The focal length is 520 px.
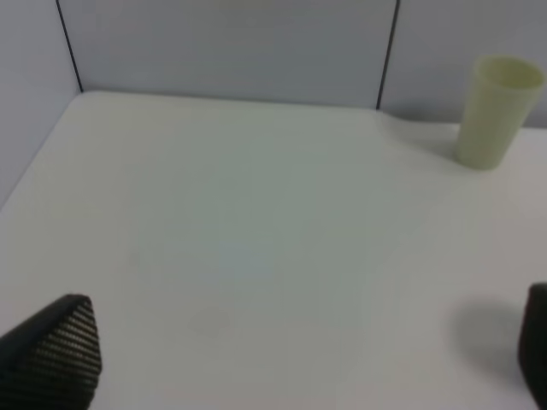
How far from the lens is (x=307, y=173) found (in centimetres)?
48.0

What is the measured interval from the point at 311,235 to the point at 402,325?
10.2 cm

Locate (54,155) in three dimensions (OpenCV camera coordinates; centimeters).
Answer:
(-20.6, -4.8, 48.0)

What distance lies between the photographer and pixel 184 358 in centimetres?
31.9

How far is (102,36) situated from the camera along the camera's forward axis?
22.26 inches

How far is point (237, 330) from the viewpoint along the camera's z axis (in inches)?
13.20

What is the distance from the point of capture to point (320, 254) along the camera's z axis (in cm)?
39.4

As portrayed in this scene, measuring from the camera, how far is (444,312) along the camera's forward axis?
35.6 centimetres

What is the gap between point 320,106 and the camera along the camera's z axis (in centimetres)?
59.6

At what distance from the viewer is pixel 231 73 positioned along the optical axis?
0.583 m

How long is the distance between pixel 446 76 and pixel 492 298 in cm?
29.2

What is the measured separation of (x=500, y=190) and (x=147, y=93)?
15.58 inches

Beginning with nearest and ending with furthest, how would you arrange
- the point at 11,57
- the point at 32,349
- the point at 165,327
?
the point at 32,349
the point at 165,327
the point at 11,57

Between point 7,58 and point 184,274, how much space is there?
25.8cm

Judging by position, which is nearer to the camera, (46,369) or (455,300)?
(46,369)

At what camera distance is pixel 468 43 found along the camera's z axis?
54.5 centimetres

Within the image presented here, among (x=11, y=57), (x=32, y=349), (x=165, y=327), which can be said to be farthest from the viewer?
(x=11, y=57)

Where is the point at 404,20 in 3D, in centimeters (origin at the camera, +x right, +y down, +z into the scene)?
(12.9, -19.1, 53.3)

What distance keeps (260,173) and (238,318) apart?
0.169 m

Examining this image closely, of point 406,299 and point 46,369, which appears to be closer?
point 46,369

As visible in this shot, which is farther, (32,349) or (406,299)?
(406,299)

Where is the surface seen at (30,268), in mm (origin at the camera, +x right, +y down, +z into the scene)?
(-175, 43, 370)

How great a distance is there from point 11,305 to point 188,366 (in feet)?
0.426
